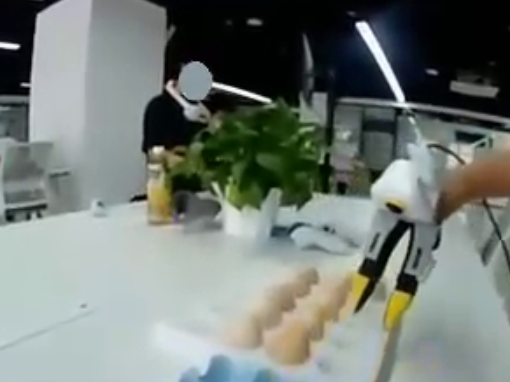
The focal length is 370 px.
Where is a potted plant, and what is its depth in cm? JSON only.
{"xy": [256, 156], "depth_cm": 78.2}
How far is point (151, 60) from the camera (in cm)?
346.1
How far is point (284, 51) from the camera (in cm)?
430.8
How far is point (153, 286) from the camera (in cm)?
59.6
